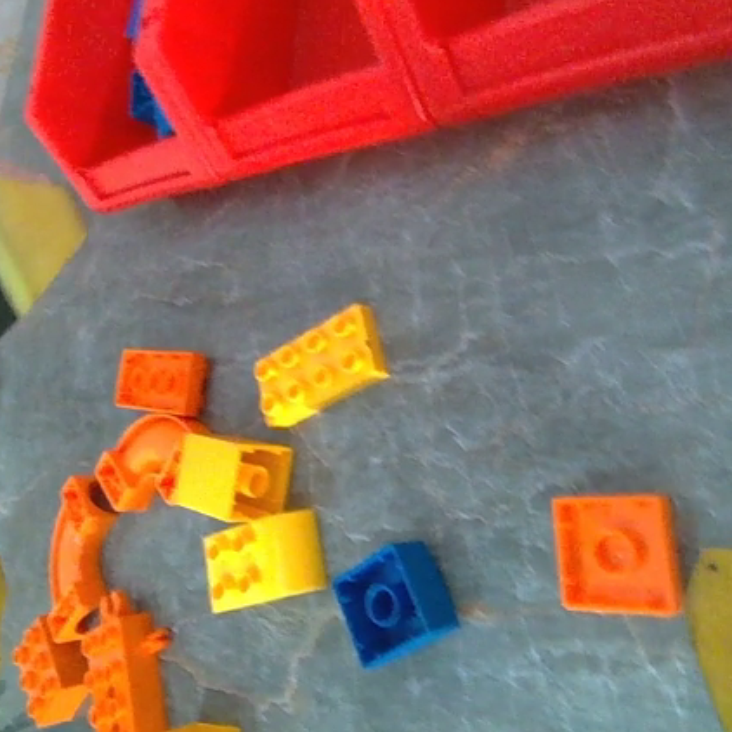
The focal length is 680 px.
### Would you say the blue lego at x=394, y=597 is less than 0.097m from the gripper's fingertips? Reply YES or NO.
NO

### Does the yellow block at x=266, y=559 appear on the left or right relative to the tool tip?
Left

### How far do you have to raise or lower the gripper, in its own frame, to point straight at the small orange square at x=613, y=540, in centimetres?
7.0cm down

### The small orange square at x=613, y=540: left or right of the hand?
Right

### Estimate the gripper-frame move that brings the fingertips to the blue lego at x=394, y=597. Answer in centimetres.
1.6cm right, then 10.9cm down, then 9.6cm forward

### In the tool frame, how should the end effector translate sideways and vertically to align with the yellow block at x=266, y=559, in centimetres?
3.2cm left, then 13.2cm down

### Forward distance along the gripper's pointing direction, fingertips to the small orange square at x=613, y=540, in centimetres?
8.1cm

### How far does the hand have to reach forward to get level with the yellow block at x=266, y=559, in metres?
0.137m

